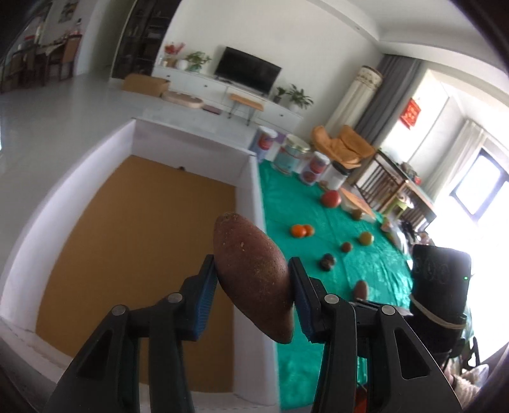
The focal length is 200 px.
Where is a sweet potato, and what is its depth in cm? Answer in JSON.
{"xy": [251, 276], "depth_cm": 9.7}
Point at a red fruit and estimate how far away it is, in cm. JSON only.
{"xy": [331, 199], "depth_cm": 61.5}
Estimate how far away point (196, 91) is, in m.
2.365
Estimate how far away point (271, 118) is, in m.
2.698
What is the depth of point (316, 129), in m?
2.160
